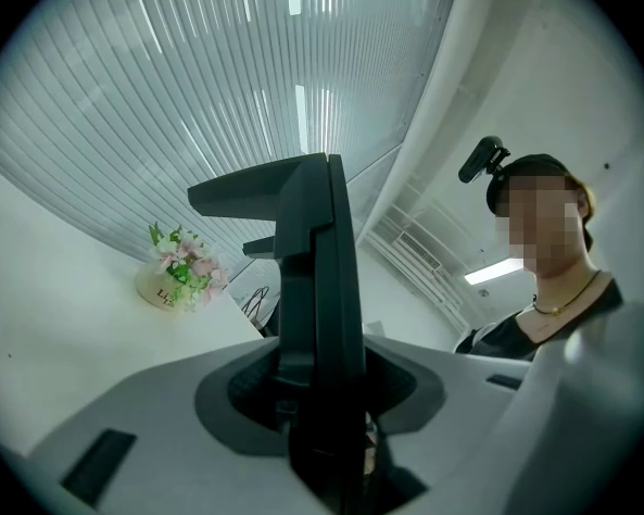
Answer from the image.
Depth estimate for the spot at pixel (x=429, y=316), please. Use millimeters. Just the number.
2903
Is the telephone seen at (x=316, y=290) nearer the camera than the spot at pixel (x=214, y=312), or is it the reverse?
telephone seen at (x=316, y=290)
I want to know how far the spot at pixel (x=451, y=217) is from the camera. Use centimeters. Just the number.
209.7
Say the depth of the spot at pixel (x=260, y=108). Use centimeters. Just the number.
29.1
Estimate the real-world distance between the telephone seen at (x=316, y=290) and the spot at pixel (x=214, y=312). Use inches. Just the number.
22.1
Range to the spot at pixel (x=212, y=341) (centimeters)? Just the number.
35.7
